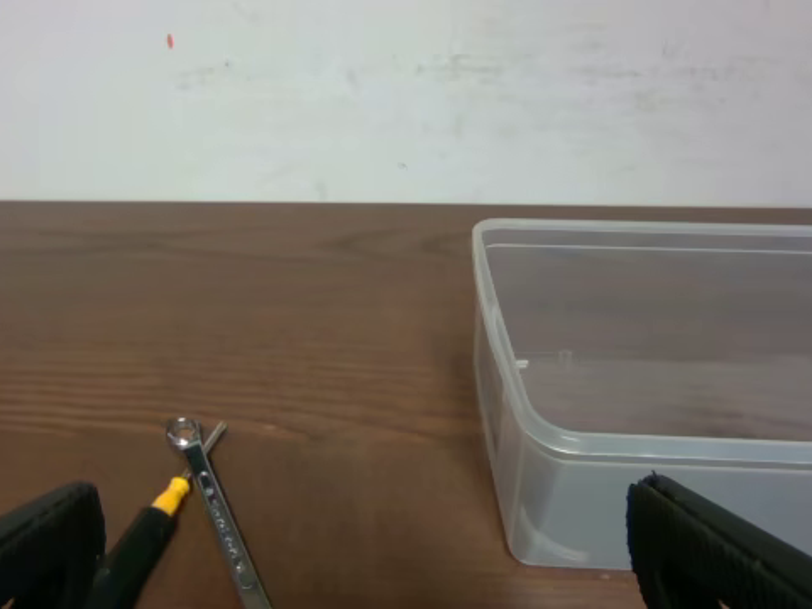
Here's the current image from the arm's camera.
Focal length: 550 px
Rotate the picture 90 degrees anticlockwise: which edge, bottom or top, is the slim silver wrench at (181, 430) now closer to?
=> Bottom
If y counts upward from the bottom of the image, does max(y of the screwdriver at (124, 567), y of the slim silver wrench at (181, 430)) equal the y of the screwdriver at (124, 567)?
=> No
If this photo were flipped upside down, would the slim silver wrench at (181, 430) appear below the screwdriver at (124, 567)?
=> Yes
